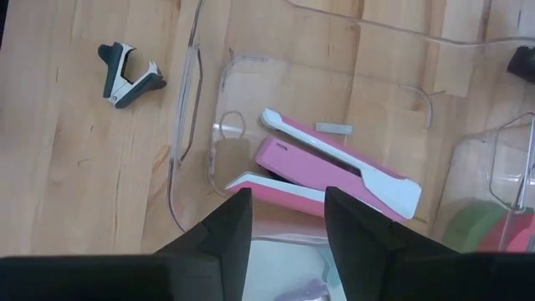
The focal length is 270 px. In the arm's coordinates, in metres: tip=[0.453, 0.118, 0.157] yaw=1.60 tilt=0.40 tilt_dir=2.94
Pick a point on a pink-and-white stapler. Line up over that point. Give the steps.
Pink-and-white stapler: pixel (335, 170)
Where the gripper would land: (263, 177)
Offset right in the picture: about 0.066 m
Offset up in the picture: about 0.005 m
Picture right, in the arm's axes = (cos(yaw), sin(yaw)) = (cos(1.60), sin(1.60)) = (-0.029, 1.000)
Picture up, in the arm's axes = (-sin(yaw), cos(yaw)) = (-1.000, -0.029)
Move = offset right * picture right + offset up * picture up = 0.066 * (-0.029, 1.000) + 0.005 * (-1.000, -0.029) = (-0.007, 0.066) m
Target = tip + move = (0.453, 0.118) + (-0.007, 0.066) = (0.446, 0.184) m
Length of the move = sqrt((-0.007)^2 + 0.066^2) = 0.066 m
Lined up before the move (within 0.02 m)? 0.066 >= 0.02, so no
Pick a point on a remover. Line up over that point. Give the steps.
Remover: pixel (119, 86)
Where the gripper would land: (263, 177)
Offset right in the picture: about -0.129 m
Offset up in the picture: about 0.081 m
Picture right, in the arm's axes = (cos(yaw), sin(yaw)) = (cos(1.60), sin(1.60)) = (-0.029, 1.000)
Picture up, in the arm's axes = (-sin(yaw), cos(yaw)) = (-1.000, -0.029)
Move = offset right * picture right + offset up * picture up = -0.129 * (-0.029, 1.000) + 0.081 * (-1.000, -0.029) = (-0.077, -0.131) m
Target = tip + move = (0.453, 0.118) + (-0.077, -0.131) = (0.376, -0.013) m
Length of the move = sqrt((-0.077)^2 + (-0.131)^2) = 0.152 m
Lined up before the move (within 0.02 m)? 0.152 >= 0.02, so no
